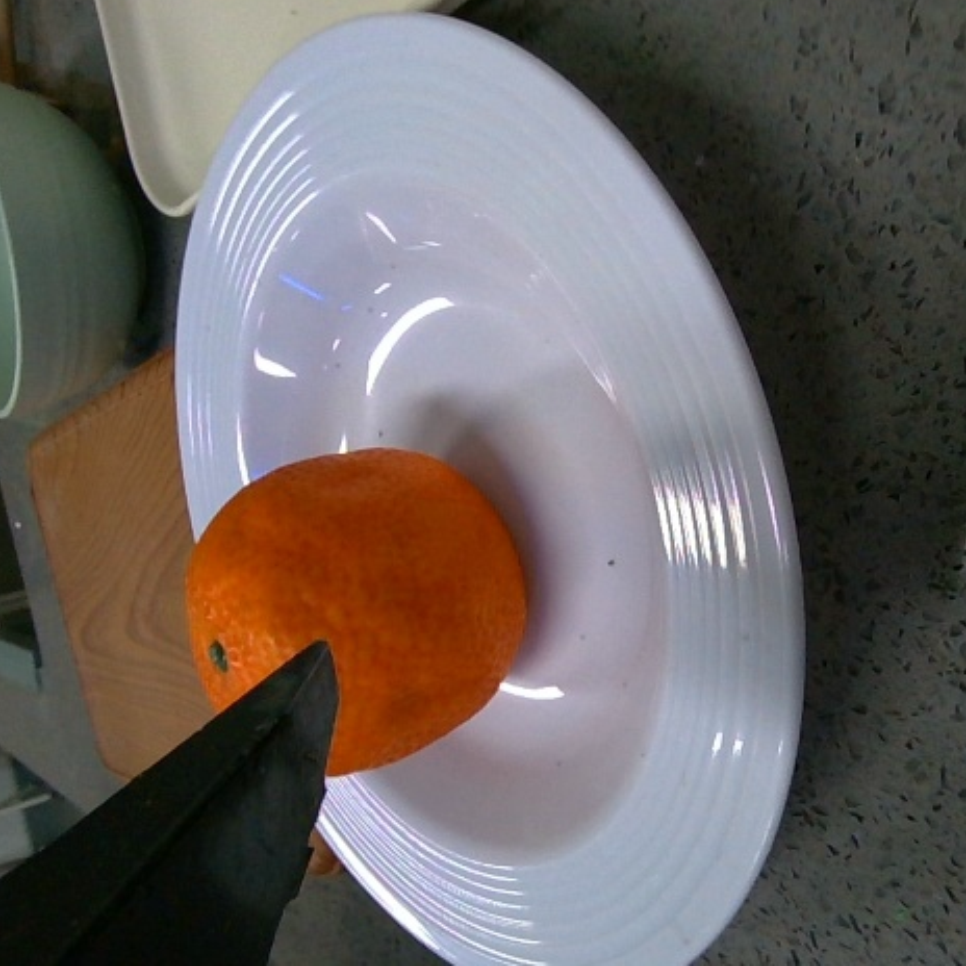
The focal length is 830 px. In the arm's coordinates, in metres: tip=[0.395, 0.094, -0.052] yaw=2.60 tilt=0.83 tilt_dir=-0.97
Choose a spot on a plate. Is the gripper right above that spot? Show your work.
Plate: at (727, 490)
Spot straight below the gripper: (794, 600)
Error right in the image: about -0.013 m
Error up in the image: about 0.014 m
Image right, in the arm's axes = (cos(yaw), sin(yaw)) = (cos(2.60), sin(2.60)) = (-0.857, 0.516)
Image up, in the arm's axes = (-sin(yaw), cos(yaw)) = (-0.516, -0.857)
Move = error right * image right + error up * image up = -0.013 * (-0.857, 0.516) + 0.014 * (-0.516, -0.857) = (0.004, -0.019) m
Goal = tip + move = (0.395, 0.094) + (0.004, -0.019) = (0.399, 0.075) m
Distance to move = sqrt(0.004^2 + (-0.019)^2) = 0.019 m
Lined up (within 0.02 m)? 0.019 < 0.02, so yes
